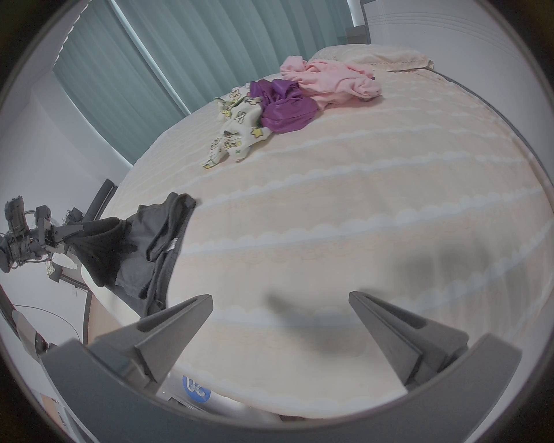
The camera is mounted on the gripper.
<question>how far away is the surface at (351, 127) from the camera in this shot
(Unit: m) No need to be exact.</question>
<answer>Approximately 0.21 metres.</answer>
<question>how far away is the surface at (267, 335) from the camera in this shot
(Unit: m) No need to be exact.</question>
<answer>Approximately 0.11 metres.</answer>
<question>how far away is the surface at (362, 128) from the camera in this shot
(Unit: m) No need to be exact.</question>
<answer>Approximately 0.20 metres.</answer>
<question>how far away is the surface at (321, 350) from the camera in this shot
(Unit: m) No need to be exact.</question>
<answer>Approximately 0.09 metres.</answer>
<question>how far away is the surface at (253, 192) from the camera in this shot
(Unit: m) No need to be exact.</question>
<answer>Approximately 0.20 metres.</answer>
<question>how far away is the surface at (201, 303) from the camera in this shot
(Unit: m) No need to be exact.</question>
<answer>Approximately 0.08 metres.</answer>
